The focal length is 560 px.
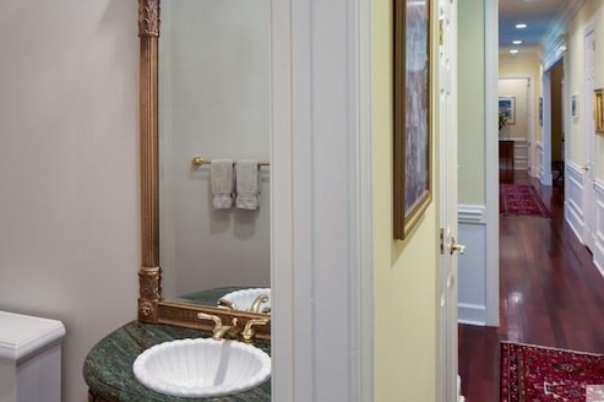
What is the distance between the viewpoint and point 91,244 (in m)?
1.98

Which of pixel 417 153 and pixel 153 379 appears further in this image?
pixel 153 379

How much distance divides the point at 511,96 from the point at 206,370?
40.5 ft

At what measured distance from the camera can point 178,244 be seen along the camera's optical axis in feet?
6.36

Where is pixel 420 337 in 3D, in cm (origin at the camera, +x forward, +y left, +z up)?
(140, -30, -34)

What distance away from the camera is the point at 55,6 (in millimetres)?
1932

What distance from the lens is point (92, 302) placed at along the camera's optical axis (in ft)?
6.60

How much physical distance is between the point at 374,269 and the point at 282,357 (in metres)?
0.19

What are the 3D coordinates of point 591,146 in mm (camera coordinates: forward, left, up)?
(5537, -2942, 554)

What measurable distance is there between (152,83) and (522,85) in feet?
39.7

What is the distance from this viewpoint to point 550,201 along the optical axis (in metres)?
9.09

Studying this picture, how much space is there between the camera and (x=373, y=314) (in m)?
0.83

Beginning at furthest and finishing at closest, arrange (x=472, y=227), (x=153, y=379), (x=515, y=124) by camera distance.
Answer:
(x=515, y=124), (x=472, y=227), (x=153, y=379)

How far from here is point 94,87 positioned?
75.2 inches

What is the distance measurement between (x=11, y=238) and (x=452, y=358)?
1781 millimetres

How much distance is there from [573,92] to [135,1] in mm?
6333

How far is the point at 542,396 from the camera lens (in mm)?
2776

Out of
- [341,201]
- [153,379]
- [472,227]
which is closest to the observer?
[341,201]

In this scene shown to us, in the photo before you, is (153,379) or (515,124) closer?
(153,379)

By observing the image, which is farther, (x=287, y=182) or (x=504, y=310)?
(x=504, y=310)

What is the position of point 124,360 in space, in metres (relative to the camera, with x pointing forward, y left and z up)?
(1.61, 0.50, -0.45)

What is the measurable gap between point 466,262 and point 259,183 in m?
2.37

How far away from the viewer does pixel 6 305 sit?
2.14 m
